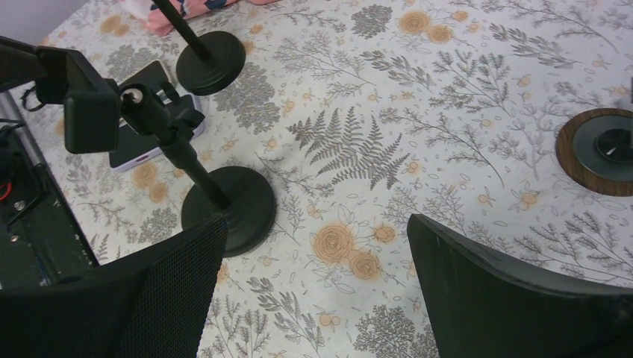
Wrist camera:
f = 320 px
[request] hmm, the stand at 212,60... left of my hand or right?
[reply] left
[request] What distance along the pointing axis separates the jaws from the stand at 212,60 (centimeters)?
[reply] 36.3
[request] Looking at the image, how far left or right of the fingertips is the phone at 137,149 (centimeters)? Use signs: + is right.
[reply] -25.7
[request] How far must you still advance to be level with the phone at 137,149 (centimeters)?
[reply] 24.5
